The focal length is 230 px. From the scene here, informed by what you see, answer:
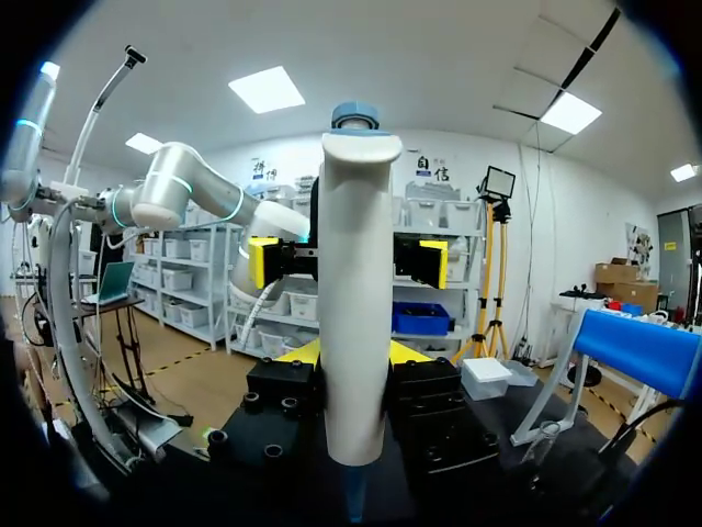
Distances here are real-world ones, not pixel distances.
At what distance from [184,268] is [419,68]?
12.259 feet

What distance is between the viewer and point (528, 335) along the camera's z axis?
2.02m

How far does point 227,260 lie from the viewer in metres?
2.06

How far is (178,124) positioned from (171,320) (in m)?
2.56

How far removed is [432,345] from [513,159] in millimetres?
2330

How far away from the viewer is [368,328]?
7.0 centimetres

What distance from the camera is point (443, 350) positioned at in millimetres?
1959

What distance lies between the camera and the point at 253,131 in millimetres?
2447

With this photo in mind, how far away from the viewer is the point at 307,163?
2.52 metres

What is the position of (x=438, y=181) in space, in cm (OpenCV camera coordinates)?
(87.7, -79.6, 227.2)

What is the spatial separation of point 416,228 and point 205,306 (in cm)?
266.5

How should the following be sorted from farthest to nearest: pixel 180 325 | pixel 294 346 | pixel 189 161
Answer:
pixel 180 325
pixel 294 346
pixel 189 161

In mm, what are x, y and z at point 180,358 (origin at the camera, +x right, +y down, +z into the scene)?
(-1763, 1025, 1662)

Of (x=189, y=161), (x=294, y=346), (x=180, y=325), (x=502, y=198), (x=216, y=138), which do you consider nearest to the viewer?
(x=189, y=161)

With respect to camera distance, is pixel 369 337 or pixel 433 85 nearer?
pixel 369 337

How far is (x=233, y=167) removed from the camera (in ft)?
8.89

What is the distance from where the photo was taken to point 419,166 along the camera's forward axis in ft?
7.58

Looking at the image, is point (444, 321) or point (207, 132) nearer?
point (444, 321)

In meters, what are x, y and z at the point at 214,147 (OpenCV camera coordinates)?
(-2.134, -1.641, 2.741)

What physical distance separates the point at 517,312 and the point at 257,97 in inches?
138.53

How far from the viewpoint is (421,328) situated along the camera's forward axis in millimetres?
1663

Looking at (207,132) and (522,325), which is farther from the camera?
(207,132)

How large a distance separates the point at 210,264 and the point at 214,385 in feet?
4.00
